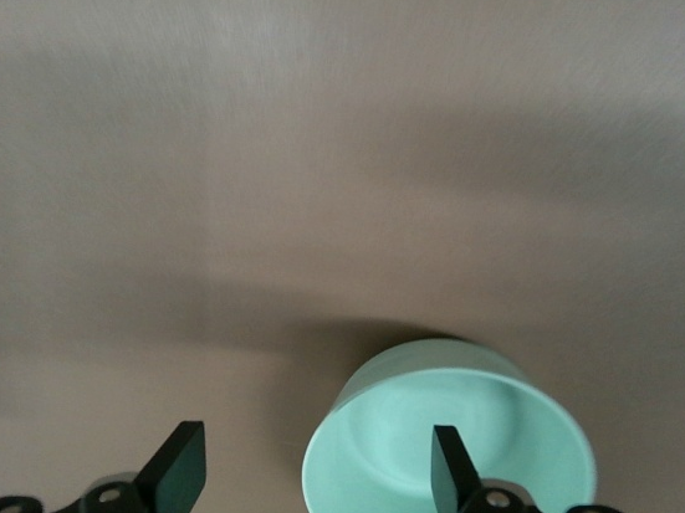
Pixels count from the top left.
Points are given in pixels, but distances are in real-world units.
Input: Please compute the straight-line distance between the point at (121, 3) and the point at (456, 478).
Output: roughly 206 mm
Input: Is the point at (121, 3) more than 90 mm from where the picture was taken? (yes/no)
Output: Yes.
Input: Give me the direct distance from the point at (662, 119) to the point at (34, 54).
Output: Somewhere around 251 mm.
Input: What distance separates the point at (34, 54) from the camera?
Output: I'd estimate 201 mm.
